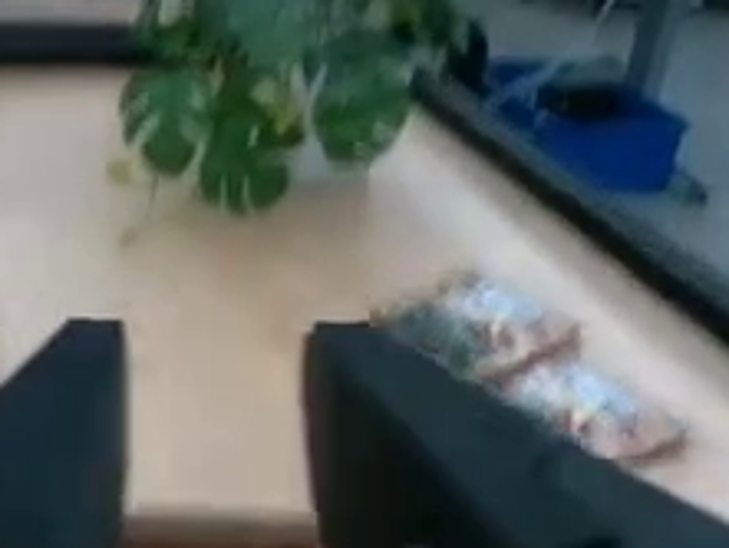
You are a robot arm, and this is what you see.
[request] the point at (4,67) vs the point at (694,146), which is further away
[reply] The point at (694,146)
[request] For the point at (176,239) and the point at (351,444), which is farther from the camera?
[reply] The point at (176,239)
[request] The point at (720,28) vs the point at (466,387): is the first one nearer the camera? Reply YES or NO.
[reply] NO
